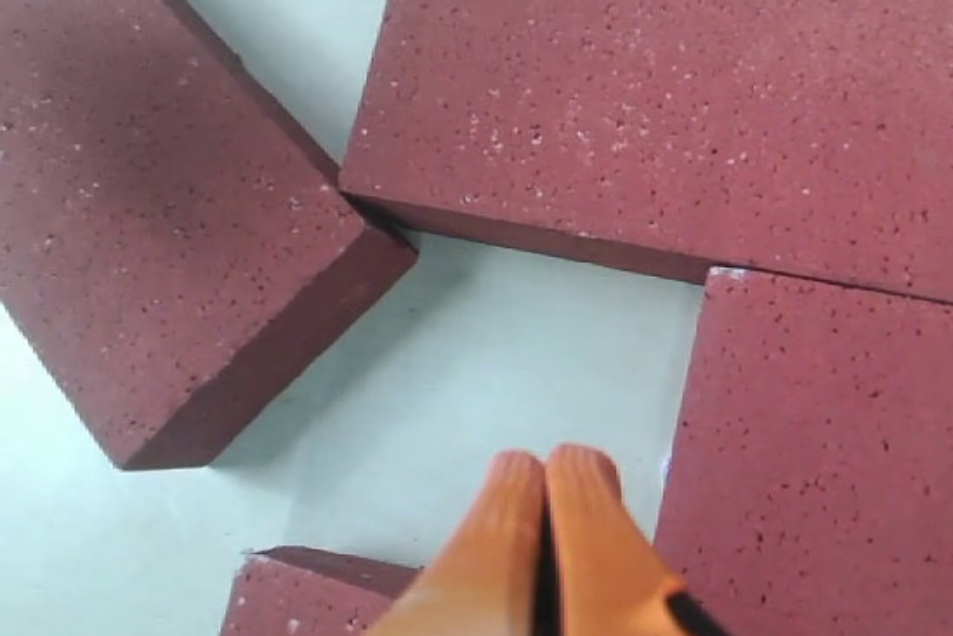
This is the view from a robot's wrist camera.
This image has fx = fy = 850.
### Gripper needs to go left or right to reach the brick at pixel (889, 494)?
right

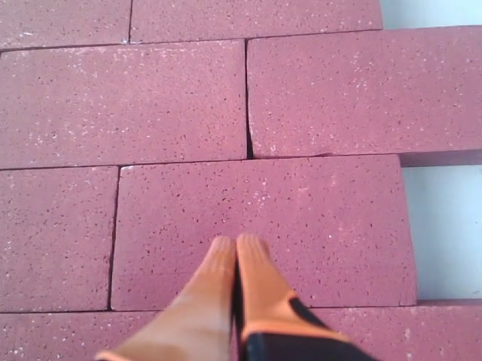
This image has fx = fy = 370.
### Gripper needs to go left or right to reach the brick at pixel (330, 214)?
right

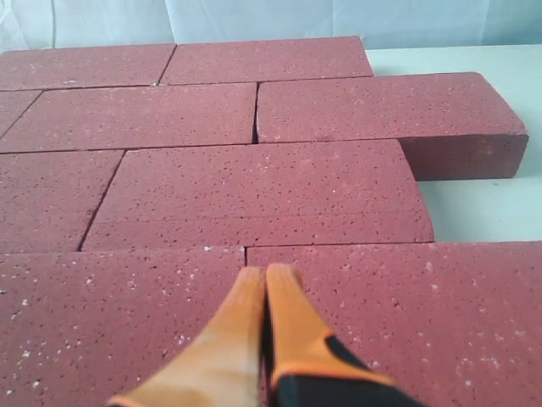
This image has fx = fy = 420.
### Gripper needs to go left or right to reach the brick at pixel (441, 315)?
right

